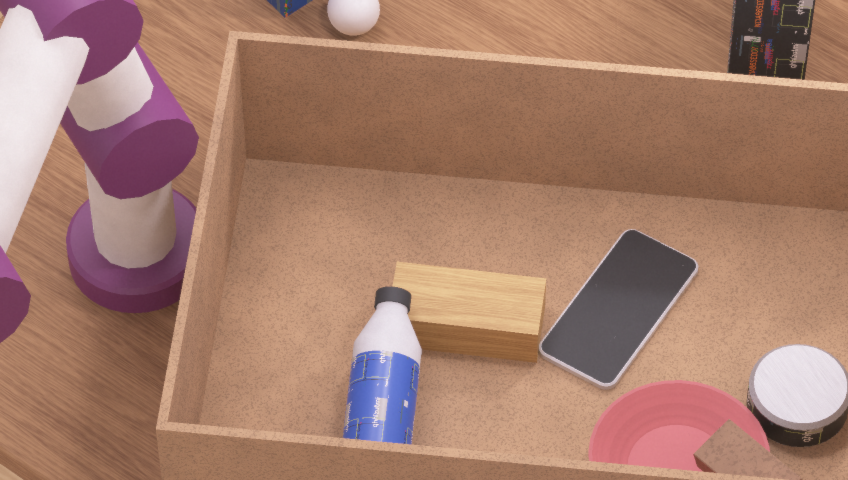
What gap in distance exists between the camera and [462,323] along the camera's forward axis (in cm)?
296.2

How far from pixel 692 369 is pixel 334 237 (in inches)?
13.11

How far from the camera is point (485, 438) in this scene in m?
2.945

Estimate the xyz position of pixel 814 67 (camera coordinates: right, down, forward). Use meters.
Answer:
(0.350, -0.154, 3.177)

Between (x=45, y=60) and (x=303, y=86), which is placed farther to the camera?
(x=303, y=86)

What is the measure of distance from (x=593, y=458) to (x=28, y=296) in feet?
1.756

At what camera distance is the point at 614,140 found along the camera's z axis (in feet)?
9.958

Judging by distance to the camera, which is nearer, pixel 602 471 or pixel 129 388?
pixel 602 471

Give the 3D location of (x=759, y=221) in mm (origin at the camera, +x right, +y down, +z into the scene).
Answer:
(291, -16, 3074)

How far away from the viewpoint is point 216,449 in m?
2.767

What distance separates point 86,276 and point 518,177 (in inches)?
15.28

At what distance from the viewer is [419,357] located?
2926mm

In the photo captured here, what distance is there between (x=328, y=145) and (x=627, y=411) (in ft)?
1.205

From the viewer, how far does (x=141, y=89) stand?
111.60 inches

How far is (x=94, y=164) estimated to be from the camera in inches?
112.38

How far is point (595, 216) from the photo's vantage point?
3.078 metres

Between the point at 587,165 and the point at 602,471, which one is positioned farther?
the point at 587,165
